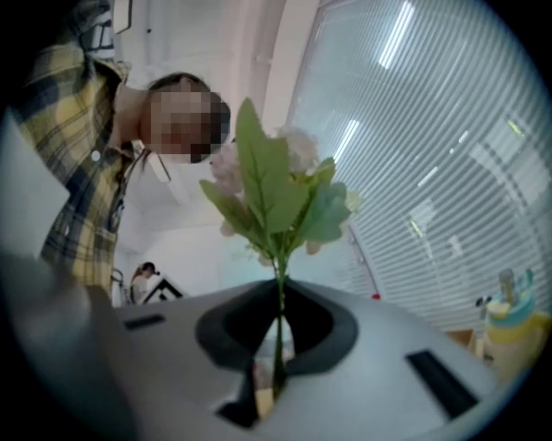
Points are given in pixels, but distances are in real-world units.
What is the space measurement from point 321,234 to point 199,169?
10.293ft

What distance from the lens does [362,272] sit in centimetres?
49.1

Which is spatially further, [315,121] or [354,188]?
[315,121]

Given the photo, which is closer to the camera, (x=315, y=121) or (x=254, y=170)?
(x=254, y=170)

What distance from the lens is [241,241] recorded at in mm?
2632

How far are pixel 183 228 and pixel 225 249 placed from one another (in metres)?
1.126

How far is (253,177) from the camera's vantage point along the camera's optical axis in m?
0.087

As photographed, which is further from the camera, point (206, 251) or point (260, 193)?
point (206, 251)

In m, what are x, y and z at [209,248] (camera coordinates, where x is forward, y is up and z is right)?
(2.428, -0.624, -1.417)

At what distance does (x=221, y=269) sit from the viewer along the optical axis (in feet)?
7.474

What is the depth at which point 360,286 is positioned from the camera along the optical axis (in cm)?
49.8

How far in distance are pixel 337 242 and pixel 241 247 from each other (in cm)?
225.4

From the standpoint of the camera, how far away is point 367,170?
0.439 m

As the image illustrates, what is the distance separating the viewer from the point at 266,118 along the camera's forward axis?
5.564 feet

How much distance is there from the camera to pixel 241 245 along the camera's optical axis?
8.536 ft

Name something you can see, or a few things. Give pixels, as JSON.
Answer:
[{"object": "green stems", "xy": [278, 332]}]

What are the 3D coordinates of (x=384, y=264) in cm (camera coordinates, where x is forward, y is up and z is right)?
(40.1, -18.0, 40.3)

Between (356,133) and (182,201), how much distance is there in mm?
3512
